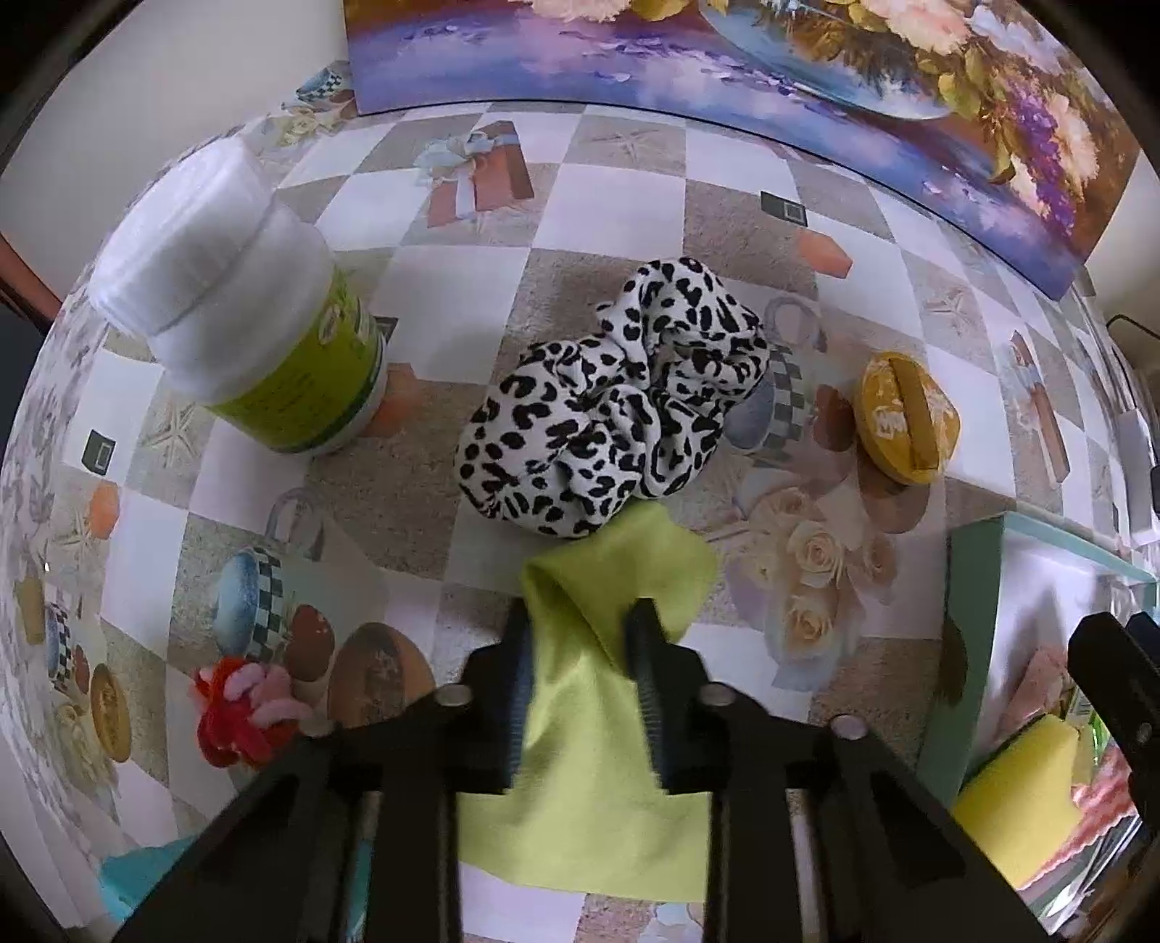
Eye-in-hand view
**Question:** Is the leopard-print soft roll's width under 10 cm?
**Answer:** yes

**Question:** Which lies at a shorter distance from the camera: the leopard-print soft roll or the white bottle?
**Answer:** the white bottle

